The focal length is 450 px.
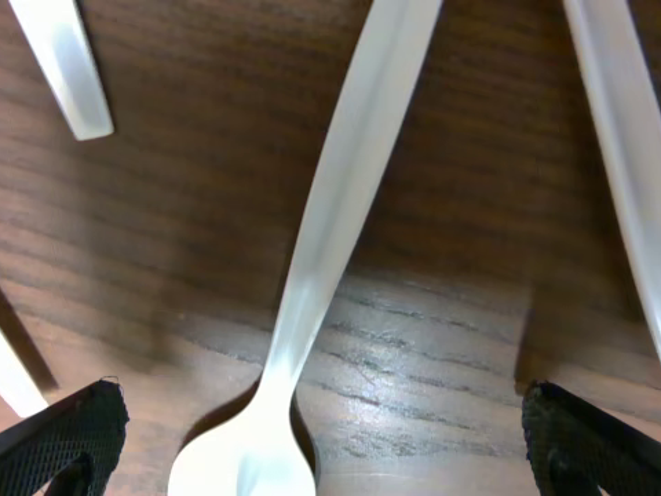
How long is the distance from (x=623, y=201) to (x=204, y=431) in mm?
104

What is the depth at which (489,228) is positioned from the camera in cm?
8.8

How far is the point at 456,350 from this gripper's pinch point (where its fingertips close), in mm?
33

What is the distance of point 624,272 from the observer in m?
0.090

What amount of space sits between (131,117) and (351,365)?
0.226ft

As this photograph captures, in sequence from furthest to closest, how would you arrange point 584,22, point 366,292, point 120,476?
point 120,476, point 366,292, point 584,22

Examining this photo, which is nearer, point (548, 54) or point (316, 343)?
point (548, 54)

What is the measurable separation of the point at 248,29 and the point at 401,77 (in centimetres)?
2.8

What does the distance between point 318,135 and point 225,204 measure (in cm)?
2.3

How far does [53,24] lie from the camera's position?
0.251ft

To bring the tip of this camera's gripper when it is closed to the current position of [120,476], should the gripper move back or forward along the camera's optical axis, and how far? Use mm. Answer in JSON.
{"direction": "forward", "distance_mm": 22}

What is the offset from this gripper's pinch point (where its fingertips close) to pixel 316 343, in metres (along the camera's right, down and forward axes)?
(0.000, -0.012, 0.005)

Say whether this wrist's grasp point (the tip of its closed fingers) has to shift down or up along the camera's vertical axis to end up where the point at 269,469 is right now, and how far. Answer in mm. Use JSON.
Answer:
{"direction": "down", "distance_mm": 20}

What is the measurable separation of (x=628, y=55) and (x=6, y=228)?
12.2cm

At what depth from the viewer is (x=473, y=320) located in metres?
0.096

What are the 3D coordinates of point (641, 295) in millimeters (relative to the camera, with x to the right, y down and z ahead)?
(60, 9, 87)

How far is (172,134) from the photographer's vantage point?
0.275 feet

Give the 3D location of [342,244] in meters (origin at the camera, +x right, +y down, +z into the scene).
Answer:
(0.002, -0.001, 0.090)

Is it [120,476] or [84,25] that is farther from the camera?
[120,476]

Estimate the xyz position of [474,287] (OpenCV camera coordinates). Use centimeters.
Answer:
(3.0, 0.8, 9.3)

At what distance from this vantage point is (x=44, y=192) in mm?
89

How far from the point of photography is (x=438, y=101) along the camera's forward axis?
0.263 feet

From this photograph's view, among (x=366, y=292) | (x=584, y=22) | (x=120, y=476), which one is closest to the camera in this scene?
(x=584, y=22)

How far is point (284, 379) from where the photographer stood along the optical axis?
4.00 inches

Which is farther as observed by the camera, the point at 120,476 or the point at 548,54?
the point at 120,476

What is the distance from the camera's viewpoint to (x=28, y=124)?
0.084 m

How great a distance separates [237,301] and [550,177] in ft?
0.220
